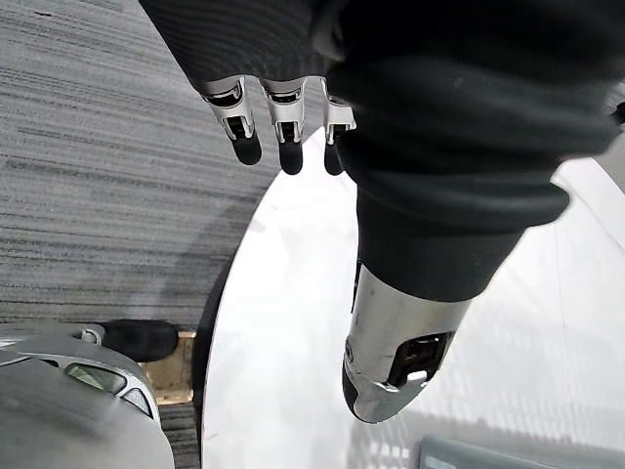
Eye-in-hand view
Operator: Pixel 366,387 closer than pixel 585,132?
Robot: no
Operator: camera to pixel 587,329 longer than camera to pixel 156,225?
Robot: no
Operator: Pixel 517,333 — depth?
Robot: about 33.2 centimeters
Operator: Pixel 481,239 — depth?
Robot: about 6.0 centimeters
